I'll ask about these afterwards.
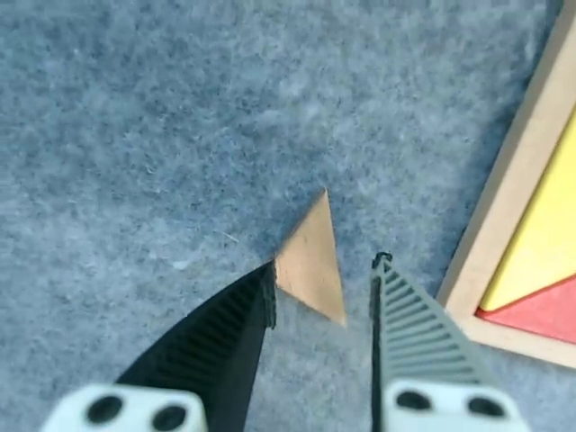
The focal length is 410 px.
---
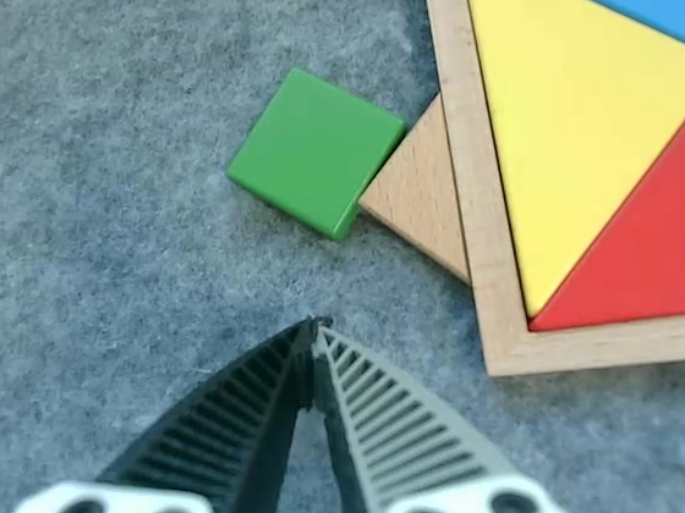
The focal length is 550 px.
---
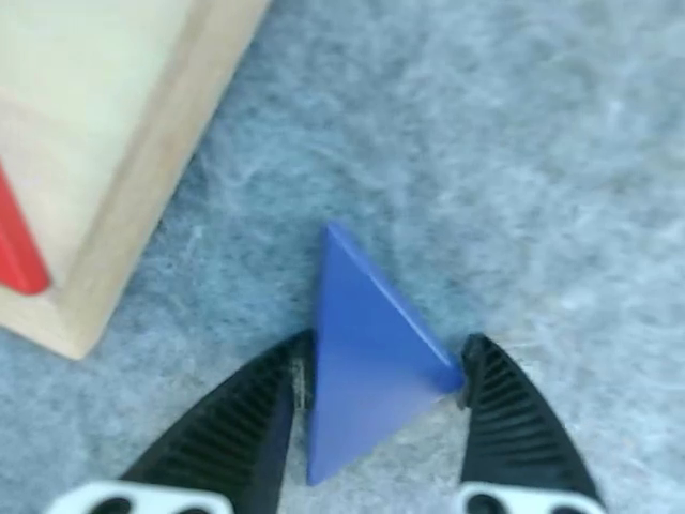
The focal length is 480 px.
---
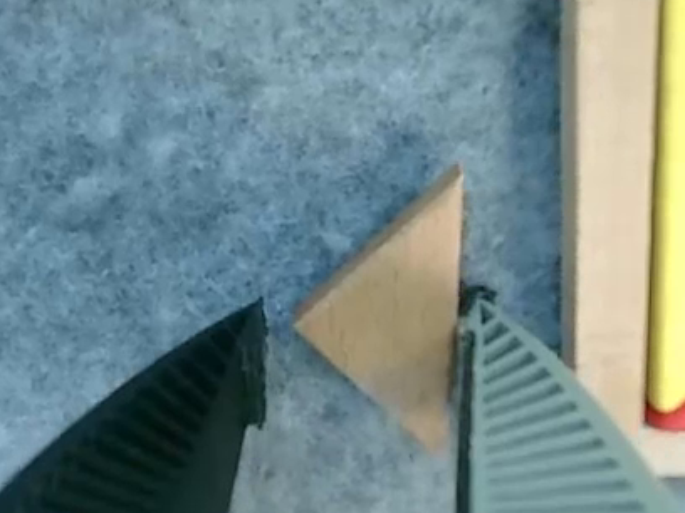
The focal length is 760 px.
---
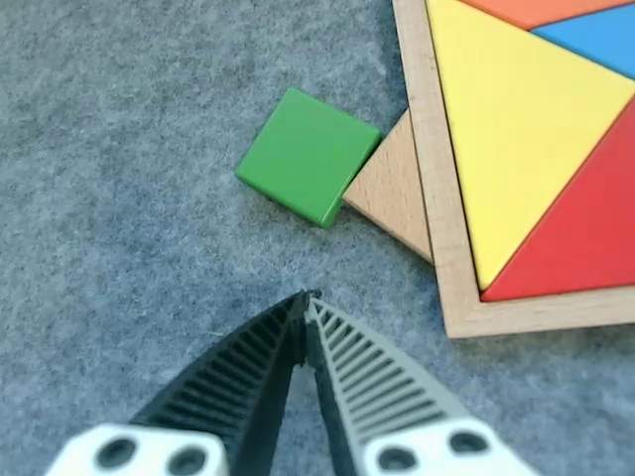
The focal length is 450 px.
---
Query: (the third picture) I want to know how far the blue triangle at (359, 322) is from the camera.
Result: about 101 millimetres
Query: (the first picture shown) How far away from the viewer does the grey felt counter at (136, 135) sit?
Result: about 128 millimetres
